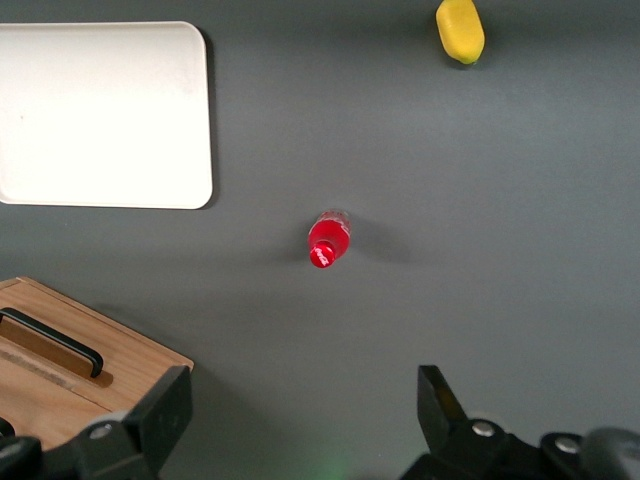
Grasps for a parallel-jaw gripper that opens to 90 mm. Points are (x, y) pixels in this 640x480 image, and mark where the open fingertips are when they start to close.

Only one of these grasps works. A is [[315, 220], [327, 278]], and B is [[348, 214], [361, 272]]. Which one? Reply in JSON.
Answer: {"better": "A", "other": "misses"}

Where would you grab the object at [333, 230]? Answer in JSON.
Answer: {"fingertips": [[303, 237], [346, 252]]}

